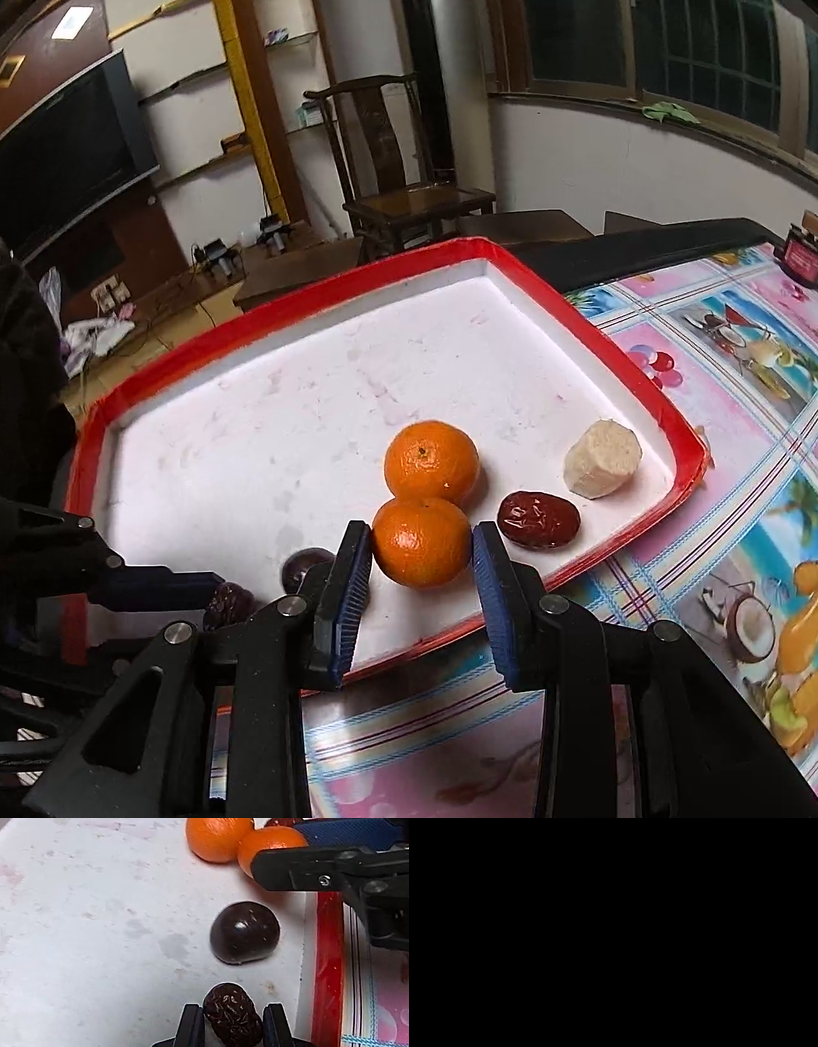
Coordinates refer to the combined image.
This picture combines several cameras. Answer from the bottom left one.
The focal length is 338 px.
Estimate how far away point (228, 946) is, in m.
0.139
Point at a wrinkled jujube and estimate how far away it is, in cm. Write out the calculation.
Position in the image: (234, 1015)
Opposite edges: (211, 1028), (254, 1006)
Apparent span = sqrt((254 - 211)**2 + (1028 - 1006)**2) = 48 px
Physical span ~ 1.8 cm
Distance from the camera = focal length * physical span / apparent span = 338 * 1.8 / 48 = 12.7 cm
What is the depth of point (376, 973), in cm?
16.8
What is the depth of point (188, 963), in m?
0.146
